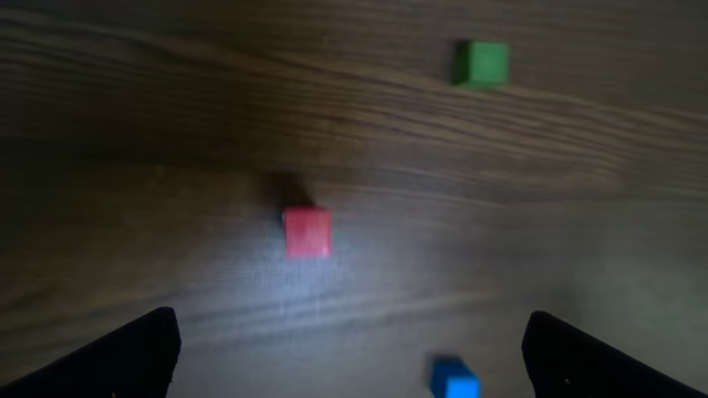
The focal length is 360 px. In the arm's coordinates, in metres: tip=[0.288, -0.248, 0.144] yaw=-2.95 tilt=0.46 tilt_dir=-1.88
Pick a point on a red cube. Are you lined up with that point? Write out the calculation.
Red cube: at (306, 231)
Going straight down, the gripper lands at: (306, 249)
Gap right in the image ≈ 0.000 m
Gap up in the image ≈ 0.010 m
Image right, in the arm's axes = (cos(yaw), sin(yaw)) = (cos(-2.95), sin(-2.95)) = (-0.982, -0.190)
Image up, in the arm's axes = (-sin(yaw), cos(yaw)) = (0.190, -0.982)
Move = gap right × image right + gap up × image up = 0.000 × (-0.982, -0.190) + 0.010 × (0.190, -0.982) = (0.002, -0.010) m
Target = tip + move = (0.288, -0.248) + (0.002, -0.010) = (0.290, -0.258) m
Length of the move = √(0.002² + (-0.010)²) = 0.010 m
Lined up (within 0.02 m)? 0.010 < 0.02, so yes
